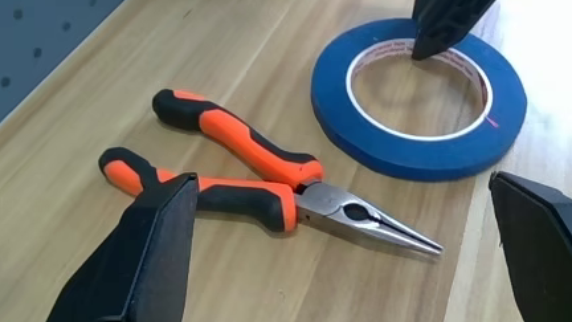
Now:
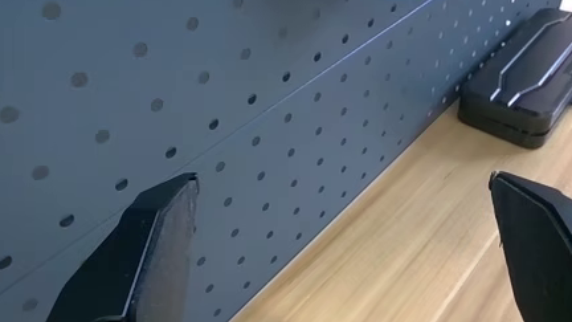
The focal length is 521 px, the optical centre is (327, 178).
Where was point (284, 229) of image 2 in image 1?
out of view
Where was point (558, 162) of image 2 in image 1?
out of view
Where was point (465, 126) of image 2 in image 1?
out of view
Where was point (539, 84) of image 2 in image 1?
out of view
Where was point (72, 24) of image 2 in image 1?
out of view
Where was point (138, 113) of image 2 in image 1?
out of view
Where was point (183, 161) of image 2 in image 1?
out of view
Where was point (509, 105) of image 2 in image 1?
out of view
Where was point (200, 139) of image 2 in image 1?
out of view
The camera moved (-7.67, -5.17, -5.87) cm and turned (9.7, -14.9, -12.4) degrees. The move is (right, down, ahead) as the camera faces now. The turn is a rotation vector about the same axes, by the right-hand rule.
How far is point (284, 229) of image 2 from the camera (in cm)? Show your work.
In image 1: out of view, so can't triangulate
Depth ≈ 32.1 cm
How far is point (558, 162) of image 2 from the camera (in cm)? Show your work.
In image 1: out of view, so can't triangulate
Depth ≈ 42.6 cm
